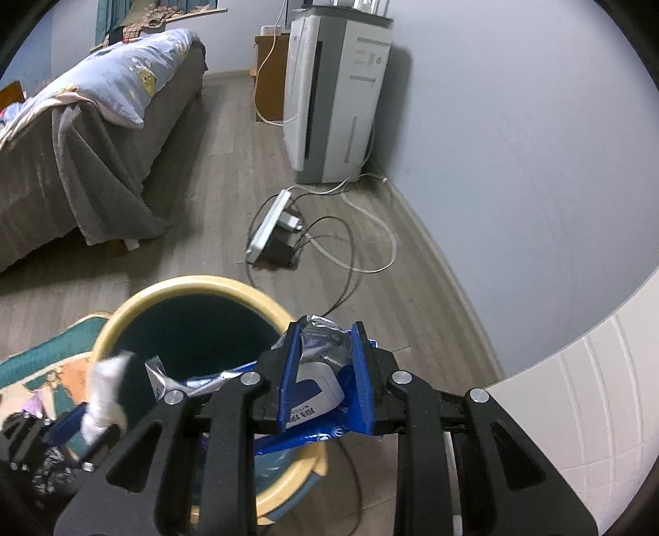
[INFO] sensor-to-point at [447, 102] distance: 45 cm.
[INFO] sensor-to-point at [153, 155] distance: 69 cm.
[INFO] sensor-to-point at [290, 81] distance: 70 cm.
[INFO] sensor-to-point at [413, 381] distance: 7 cm.
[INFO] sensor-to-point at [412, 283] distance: 63 cm.
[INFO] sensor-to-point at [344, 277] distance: 62 cm.
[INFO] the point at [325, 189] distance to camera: 83 cm.
